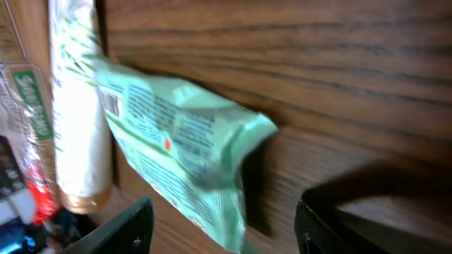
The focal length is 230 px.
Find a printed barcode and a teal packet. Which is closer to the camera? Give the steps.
Printed barcode: pixel (110, 99), depth ≈ 13.7 cm
Teal packet: pixel (187, 134), depth ≈ 9.6 cm
Depths: 9.6 < 13.7
Answer: teal packet
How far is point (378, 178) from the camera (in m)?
0.073
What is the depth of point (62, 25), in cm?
15.3
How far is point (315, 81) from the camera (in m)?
0.076
